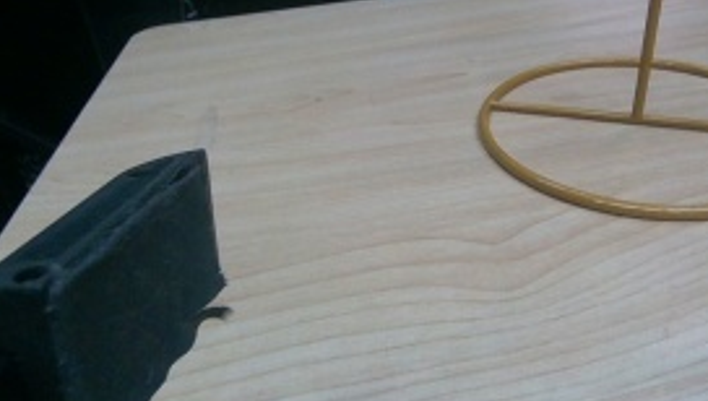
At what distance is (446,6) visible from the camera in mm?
469

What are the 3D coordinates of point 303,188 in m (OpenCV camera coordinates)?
(-0.022, -0.006, 0.264)

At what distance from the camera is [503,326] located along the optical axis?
0.18 metres

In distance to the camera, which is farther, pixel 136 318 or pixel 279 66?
pixel 279 66

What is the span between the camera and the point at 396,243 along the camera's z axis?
0.22 meters

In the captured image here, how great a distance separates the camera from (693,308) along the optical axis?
0.569 ft

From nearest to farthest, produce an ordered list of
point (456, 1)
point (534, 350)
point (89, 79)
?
1. point (534, 350)
2. point (456, 1)
3. point (89, 79)

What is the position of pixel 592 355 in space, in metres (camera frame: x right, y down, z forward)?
(0.072, 0.047, 0.166)

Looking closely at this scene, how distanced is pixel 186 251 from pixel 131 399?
20mm

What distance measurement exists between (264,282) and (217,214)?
5.4 centimetres

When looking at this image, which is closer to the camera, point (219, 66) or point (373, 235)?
point (373, 235)

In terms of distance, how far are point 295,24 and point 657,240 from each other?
35.4 centimetres

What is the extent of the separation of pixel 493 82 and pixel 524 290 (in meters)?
0.18

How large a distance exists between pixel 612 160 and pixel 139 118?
267mm

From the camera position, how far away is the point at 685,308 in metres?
0.17

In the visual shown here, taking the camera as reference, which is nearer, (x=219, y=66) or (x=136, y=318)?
(x=136, y=318)

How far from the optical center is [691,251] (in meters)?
0.19

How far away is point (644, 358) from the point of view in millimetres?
162

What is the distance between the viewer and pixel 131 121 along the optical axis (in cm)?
34.8

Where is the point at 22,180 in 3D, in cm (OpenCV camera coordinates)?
(-71.1, -4.6, 131.5)

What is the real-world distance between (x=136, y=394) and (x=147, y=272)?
1.5cm

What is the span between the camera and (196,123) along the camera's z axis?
0.34 m

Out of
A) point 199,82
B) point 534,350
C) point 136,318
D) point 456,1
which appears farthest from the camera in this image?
point 456,1
